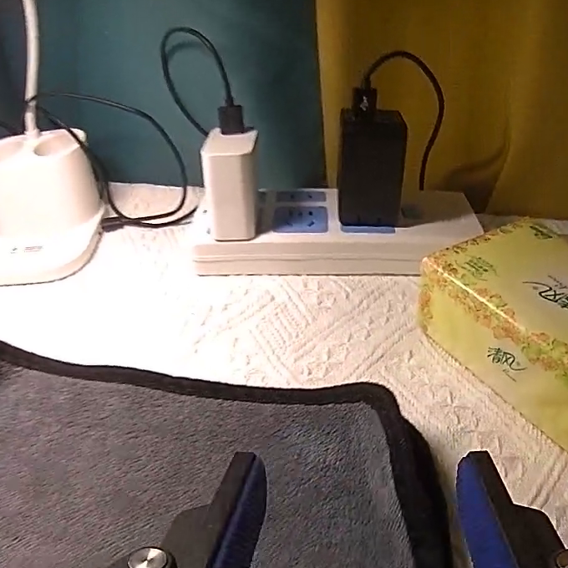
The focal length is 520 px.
Query: If a tape measure were stretched from the yellow tissue pack to the black charger seen at [372, 171], which way would it unroll in the image, right or left?
(a) right (b) left
Result: (b) left
Query: Would the black charger seen at [372, 171] sit on the left once the photo is rotated through 180 degrees?
(a) yes (b) no
Result: (a) yes
Query: Suppose you tipped the photo onto its side so its top edge faced right. Which of the yellow tissue pack or the black charger seen at [372, 171] would sit nearer the right edge?
(a) the yellow tissue pack (b) the black charger
Result: (b) the black charger
Query: If this photo were flipped top-to-bottom, which side of the power strip would the yellow tissue pack be on: right or left?
(a) right (b) left
Result: (a) right
Query: In this photo, which edge of the power strip faces toward the white charger seen at [228, 184]: right or left?
(a) left (b) right
Result: (a) left
Query: Starting a slow downward pan at the top of the picture, which would a viewer see before the other: the white charger seen at [228, 184] or the yellow tissue pack?
(a) the white charger (b) the yellow tissue pack
Result: (a) the white charger
